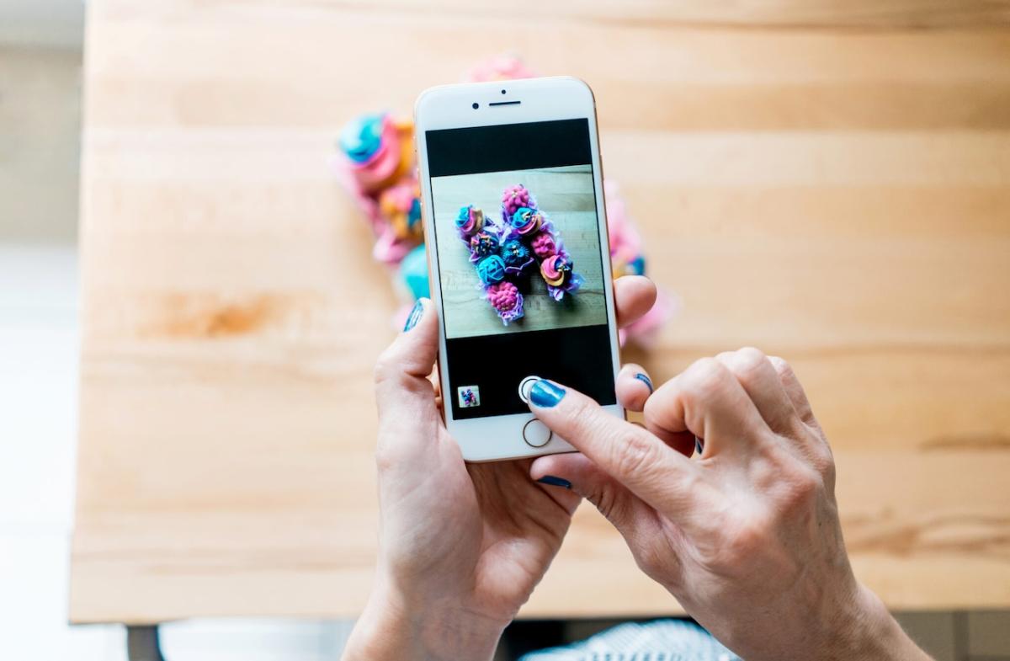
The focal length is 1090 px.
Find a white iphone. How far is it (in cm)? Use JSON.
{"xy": [515, 256], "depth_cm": 39.3}
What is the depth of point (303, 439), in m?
0.502
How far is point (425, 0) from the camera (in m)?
0.518
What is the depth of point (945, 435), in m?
0.518
